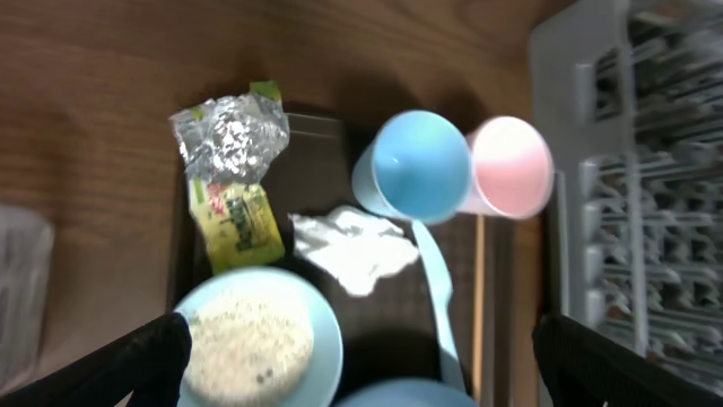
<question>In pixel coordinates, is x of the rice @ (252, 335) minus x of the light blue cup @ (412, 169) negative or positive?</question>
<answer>Negative.</answer>
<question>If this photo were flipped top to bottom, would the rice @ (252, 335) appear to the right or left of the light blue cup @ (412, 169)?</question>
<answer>Left.</answer>
